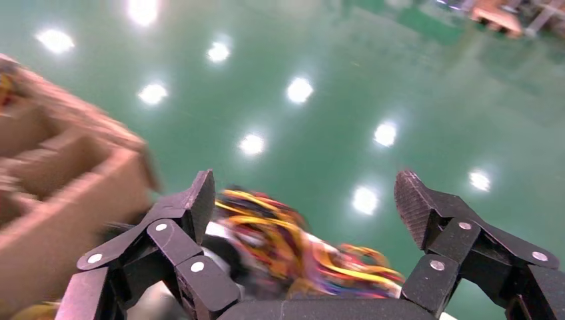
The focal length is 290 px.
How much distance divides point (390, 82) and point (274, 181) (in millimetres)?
1705

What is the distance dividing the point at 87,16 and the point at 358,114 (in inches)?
83.49

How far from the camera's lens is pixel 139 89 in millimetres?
1770

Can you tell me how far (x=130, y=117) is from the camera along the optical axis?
5.293 feet

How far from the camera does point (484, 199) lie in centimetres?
203.5

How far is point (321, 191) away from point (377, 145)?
2.211 ft

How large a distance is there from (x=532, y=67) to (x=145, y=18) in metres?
4.49

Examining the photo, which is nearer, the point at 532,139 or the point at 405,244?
the point at 405,244

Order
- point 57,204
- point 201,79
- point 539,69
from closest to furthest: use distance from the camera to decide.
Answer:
point 57,204, point 201,79, point 539,69

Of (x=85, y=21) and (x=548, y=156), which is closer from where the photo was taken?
(x=85, y=21)

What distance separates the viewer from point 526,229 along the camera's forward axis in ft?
6.41

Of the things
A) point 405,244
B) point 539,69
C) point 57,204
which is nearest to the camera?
point 57,204

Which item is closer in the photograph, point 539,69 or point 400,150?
point 400,150

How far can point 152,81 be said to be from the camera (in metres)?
1.85

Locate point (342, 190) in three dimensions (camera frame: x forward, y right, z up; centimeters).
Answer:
(175.0, 34.6, -16.3)

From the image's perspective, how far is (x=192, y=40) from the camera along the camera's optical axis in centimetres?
225.6

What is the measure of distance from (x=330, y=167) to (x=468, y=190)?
104.6 centimetres

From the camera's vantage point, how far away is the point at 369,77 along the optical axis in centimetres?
266.9

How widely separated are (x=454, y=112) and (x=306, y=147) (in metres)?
1.65

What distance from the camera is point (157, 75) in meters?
1.89

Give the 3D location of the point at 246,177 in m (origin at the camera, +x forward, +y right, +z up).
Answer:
(1.627, -0.214, -0.077)

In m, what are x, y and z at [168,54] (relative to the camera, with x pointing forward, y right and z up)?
(2.064, -0.825, 0.778)

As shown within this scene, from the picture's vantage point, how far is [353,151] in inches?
78.54
